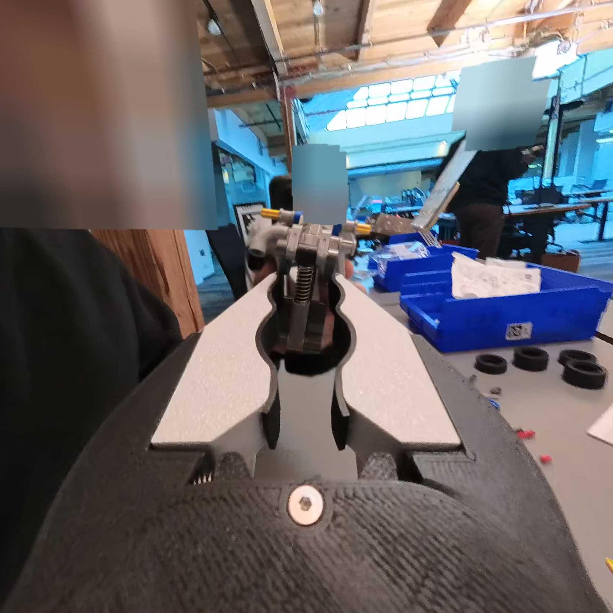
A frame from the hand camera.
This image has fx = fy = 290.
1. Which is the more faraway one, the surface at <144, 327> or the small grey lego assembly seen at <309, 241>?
The surface at <144, 327>.
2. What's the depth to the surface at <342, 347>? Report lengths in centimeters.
10.4 centimeters.
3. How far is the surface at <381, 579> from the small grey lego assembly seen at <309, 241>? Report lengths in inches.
4.0 inches.
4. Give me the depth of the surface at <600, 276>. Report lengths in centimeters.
313.5 centimeters.
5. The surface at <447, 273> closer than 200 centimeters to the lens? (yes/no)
Yes.
